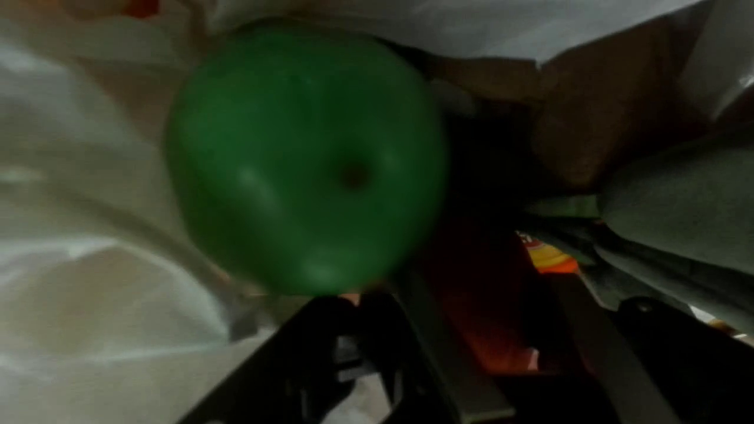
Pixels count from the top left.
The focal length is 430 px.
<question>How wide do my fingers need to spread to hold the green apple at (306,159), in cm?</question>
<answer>7.3 cm</answer>
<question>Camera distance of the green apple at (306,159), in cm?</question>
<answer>10.4 cm</answer>
